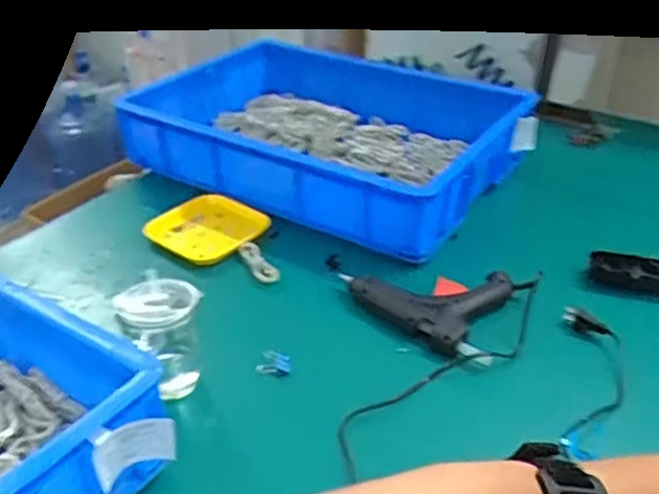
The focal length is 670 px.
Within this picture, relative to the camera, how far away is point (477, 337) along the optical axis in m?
0.696

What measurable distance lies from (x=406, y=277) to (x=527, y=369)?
19.4cm

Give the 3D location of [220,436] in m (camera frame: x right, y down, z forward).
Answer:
(-0.111, 0.192, 0.678)

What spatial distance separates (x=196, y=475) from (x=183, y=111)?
61.0 centimetres

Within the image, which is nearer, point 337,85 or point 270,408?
point 270,408

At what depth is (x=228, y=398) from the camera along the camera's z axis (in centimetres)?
69.4

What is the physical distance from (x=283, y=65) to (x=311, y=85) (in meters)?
0.069

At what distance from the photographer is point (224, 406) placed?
2.266 feet

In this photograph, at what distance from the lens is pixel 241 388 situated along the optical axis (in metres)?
0.701

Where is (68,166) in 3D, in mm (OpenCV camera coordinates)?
(-730, -224, 1872)

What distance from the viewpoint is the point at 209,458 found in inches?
26.10

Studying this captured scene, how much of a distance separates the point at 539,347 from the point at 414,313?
134 millimetres

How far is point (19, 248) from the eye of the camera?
89.4 centimetres

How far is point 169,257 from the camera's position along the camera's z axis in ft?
2.801

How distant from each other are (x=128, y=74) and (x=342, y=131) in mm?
1134

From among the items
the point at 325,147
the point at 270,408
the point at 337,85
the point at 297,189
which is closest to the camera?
the point at 270,408

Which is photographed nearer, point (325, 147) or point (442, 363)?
point (442, 363)

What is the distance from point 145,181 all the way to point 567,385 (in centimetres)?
69.9

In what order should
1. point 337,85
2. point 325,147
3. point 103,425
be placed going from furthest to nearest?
point 337,85
point 325,147
point 103,425

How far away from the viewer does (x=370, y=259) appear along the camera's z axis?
825 mm

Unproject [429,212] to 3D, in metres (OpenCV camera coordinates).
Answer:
(0.116, -0.040, 0.780)

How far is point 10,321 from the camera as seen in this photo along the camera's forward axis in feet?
2.182

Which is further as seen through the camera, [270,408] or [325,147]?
[325,147]
